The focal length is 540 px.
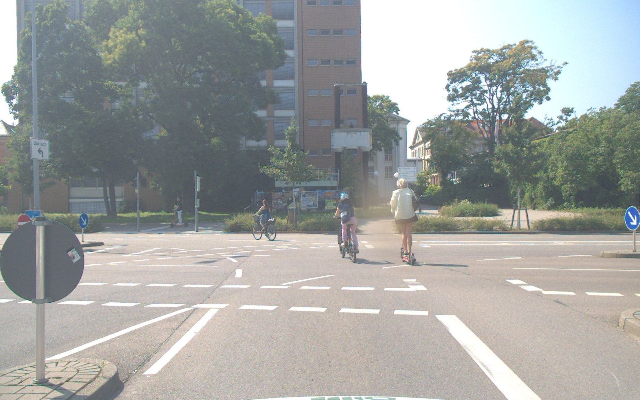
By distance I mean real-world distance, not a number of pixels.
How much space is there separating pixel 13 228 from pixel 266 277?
1263 inches

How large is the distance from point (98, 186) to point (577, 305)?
2191 inches

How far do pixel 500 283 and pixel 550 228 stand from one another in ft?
64.5

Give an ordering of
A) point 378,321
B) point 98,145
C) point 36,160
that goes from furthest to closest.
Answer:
point 98,145, point 36,160, point 378,321

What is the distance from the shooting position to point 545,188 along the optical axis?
44.1m

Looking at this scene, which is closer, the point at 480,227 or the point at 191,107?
the point at 480,227

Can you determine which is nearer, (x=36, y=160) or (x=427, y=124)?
(x=36, y=160)

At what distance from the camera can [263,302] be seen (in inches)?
301

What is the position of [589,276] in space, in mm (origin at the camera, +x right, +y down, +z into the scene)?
(4781, 1366, 9719)

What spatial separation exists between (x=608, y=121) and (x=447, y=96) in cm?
2567

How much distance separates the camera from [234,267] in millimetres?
12064

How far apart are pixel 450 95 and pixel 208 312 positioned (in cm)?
5316

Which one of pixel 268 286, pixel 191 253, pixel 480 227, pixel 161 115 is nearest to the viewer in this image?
pixel 268 286

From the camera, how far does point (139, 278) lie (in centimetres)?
1056

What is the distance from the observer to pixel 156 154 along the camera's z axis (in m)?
39.2

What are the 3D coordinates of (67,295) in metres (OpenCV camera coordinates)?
(-4.10, 1.50, 8.55)

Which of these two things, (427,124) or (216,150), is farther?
(427,124)

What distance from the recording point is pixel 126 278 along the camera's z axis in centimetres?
1054

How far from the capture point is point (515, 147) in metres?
27.5

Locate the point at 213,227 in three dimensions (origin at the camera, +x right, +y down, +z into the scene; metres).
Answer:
(-6.93, 1.84, 33.44)

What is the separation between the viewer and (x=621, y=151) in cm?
3139

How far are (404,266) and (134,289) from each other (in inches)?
220

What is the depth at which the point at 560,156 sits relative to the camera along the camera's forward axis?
35169 millimetres
